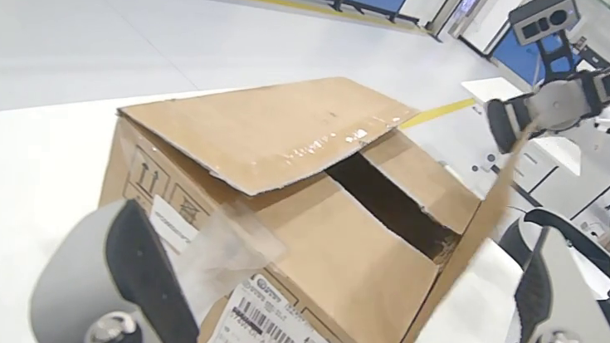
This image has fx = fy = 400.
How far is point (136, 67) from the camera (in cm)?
170.6
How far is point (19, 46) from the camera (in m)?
1.410
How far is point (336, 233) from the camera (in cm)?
27.5
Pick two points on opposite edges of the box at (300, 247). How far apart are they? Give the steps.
Actual size ≈ 23.9 cm
Opposite edges: (119, 111), (417, 336)
Apparent size = √((417 − 119)² + (336 − 111)²) = 373 px
